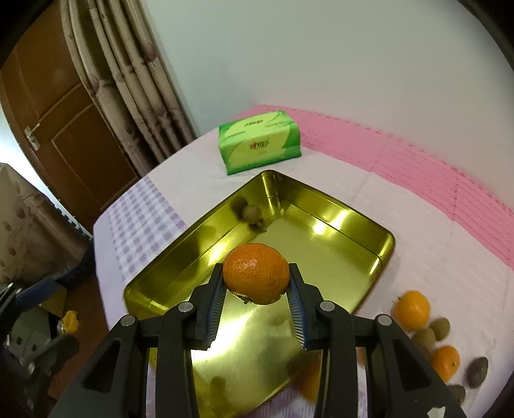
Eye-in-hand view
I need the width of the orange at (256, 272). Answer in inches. 1.4 in
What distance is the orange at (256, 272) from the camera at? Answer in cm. 9.3 cm
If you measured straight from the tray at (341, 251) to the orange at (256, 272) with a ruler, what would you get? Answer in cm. 13.9 cm
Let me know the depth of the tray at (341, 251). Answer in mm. 196 mm
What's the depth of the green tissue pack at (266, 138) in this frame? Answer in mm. 287 mm
